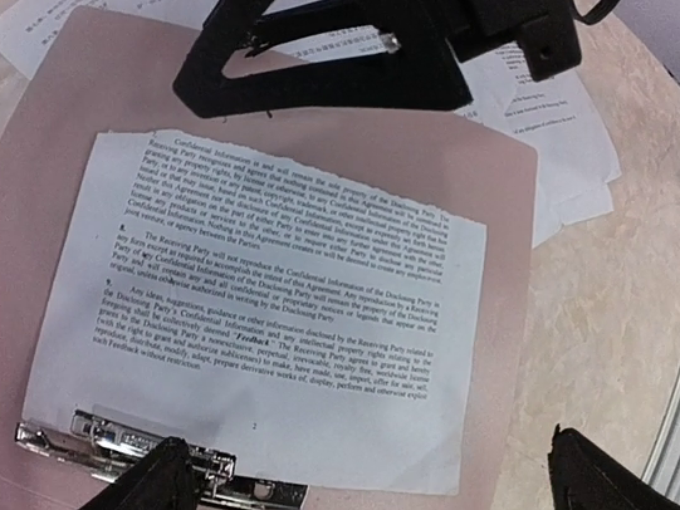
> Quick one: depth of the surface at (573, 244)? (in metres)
roughly 0.263m
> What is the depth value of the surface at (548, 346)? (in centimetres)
roughly 24.1cm
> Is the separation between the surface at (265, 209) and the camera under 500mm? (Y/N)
Y
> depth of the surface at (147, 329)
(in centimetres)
roughly 18.5cm
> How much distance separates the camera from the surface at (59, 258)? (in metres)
roughly 0.181m
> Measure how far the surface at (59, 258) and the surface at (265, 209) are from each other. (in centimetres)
roughly 10.4cm
